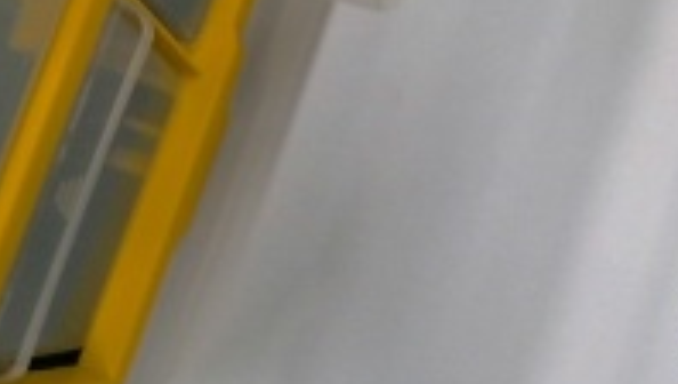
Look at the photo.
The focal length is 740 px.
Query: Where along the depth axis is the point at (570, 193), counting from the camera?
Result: 28.4 centimetres
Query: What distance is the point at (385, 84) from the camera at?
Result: 29.9 centimetres
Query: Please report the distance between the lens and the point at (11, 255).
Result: 19.0 centimetres
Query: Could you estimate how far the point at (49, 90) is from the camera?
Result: 18.8 centimetres
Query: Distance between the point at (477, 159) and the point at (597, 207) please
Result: 4.7 centimetres
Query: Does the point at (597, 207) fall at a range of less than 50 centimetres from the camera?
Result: Yep
